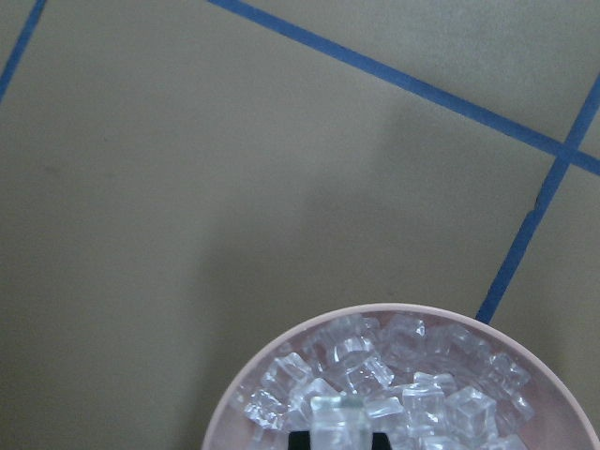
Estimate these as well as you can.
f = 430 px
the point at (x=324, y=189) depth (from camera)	31 cm.
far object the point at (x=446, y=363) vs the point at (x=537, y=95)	The point at (x=537, y=95).
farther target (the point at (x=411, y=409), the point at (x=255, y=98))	The point at (x=255, y=98).
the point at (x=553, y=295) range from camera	30 cm.
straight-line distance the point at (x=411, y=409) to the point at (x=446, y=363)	3 cm.
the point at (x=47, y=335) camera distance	34 cm.
